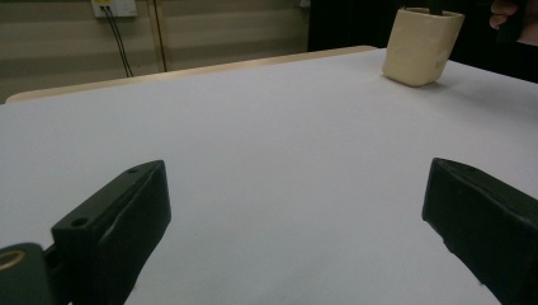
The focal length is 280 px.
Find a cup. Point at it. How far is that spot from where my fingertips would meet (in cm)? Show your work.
Where the fingertips would meet: at (292, 171), depth ≈ 11.4 cm
Cup: at (424, 33), depth ≈ 41.2 cm
Forward = object depth − fingertip depth = 41.2 − 11.4 = 29.8 cm
Right of the fingertips ≈ 22.4 cm
Down from the fingertips ≈ -18.7 cm
Straight-line distance = √(forward² + right² + down²) = √(29.8² + 22.4² + (-18.7)²) = 41.7 cm
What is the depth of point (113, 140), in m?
0.29
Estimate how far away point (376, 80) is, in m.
0.48
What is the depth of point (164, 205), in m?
0.09
